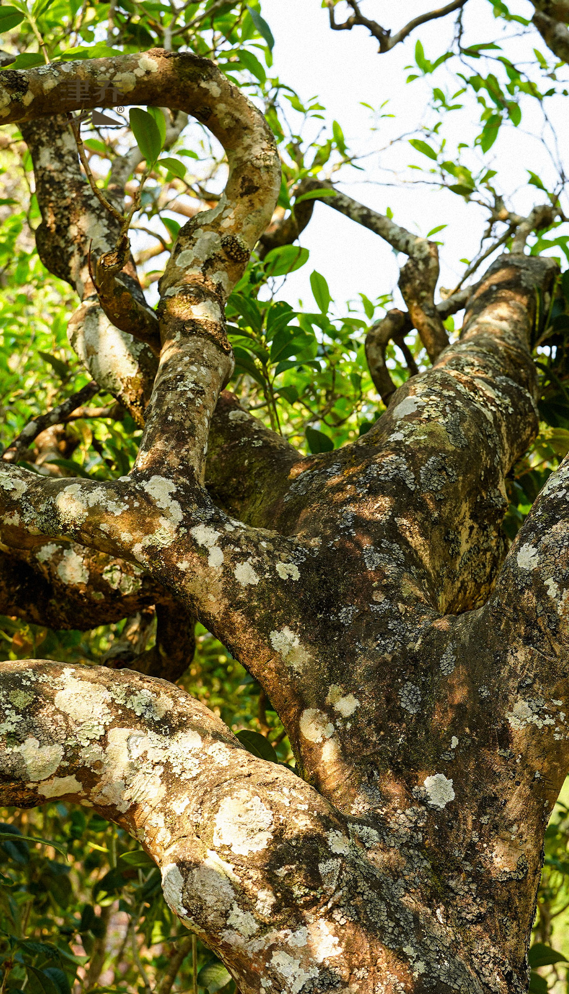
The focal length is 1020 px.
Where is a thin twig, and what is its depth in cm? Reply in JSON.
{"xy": [90, 174], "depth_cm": 87.5}
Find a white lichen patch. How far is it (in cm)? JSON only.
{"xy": [243, 823], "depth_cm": 69.0}
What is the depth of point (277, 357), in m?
1.222
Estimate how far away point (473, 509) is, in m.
1.004
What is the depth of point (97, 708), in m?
0.757
